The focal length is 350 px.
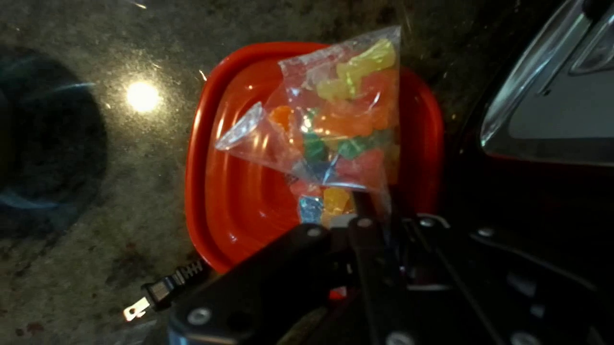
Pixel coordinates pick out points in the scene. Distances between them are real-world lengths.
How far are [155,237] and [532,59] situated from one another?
0.813 feet

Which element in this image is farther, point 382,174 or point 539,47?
point 539,47

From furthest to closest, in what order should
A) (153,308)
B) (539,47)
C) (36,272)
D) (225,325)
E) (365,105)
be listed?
(36,272) → (153,308) → (539,47) → (365,105) → (225,325)

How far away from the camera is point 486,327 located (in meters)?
0.07

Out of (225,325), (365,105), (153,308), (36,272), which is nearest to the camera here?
(225,325)

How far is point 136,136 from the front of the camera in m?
0.23

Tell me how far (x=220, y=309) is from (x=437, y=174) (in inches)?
6.67

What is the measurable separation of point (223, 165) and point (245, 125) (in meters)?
0.04

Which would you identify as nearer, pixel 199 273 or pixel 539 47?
pixel 539 47

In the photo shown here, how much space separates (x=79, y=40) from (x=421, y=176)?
0.23 m

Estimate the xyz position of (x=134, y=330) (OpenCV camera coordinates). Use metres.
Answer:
(-0.121, 0.109, 0.244)

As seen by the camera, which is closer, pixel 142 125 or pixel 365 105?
pixel 365 105

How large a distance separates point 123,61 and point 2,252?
15.3 centimetres

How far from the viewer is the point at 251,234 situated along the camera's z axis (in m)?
0.22

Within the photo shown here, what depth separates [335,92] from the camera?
15.6cm

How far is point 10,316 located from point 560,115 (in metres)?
0.35

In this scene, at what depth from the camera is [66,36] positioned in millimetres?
219

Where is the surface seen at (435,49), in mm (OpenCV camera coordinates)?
(80, -79, 224)

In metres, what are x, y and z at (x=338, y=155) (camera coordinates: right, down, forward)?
(0.013, -0.008, 0.156)

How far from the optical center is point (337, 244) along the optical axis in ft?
0.41

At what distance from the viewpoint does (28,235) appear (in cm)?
23.4

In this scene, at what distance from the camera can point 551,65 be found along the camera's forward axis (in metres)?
0.17

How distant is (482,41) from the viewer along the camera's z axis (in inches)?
8.84
